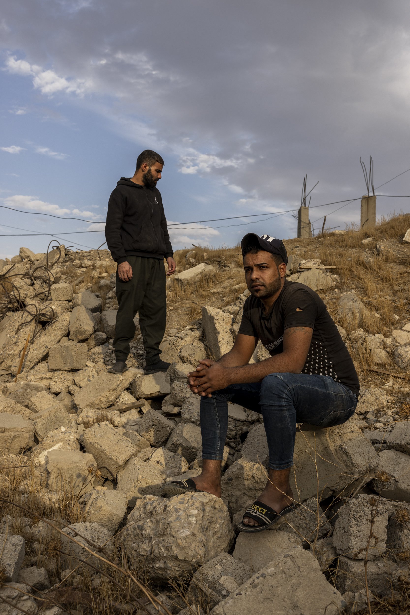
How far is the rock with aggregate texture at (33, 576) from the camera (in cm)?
230.9
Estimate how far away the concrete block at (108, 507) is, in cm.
289.5
